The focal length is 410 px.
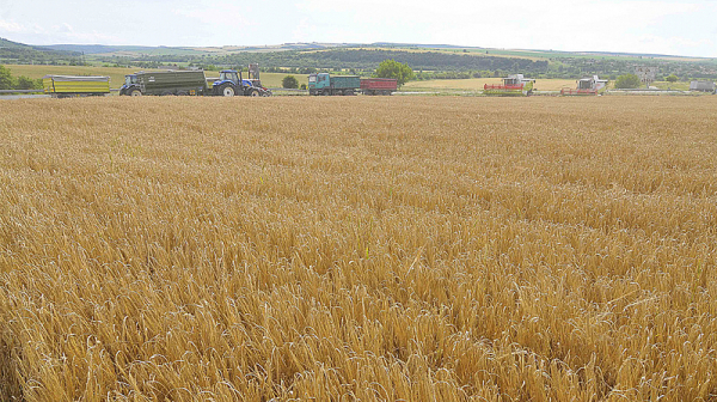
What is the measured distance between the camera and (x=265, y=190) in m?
5.37

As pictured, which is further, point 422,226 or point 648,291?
point 422,226

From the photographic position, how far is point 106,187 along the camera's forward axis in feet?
16.5

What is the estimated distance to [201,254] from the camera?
314 cm

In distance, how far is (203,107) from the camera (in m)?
21.4

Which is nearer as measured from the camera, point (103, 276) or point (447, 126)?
point (103, 276)

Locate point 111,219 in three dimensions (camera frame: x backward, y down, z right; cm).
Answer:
(-400, 18, -241)

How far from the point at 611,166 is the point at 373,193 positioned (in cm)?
519

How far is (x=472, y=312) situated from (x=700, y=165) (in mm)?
8841

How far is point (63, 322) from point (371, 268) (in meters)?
1.87

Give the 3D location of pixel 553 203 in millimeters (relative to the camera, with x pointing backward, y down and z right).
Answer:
(-5047, 37, 2404)

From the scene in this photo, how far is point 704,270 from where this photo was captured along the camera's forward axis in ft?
10.3

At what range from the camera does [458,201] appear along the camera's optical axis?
505 centimetres

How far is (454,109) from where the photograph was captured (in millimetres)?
25922

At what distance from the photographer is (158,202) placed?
14.6ft

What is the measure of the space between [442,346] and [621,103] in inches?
1965

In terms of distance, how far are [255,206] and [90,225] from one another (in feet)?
4.82

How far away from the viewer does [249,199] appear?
188 inches

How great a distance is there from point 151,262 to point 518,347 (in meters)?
2.62

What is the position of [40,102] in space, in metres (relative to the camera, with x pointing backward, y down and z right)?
(-20.30, -4.88, -15.76)

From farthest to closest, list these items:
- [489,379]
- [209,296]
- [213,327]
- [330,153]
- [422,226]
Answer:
[330,153] > [422,226] > [209,296] > [213,327] > [489,379]

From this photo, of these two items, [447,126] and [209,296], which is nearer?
[209,296]

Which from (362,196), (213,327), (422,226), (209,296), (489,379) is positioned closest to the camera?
(489,379)
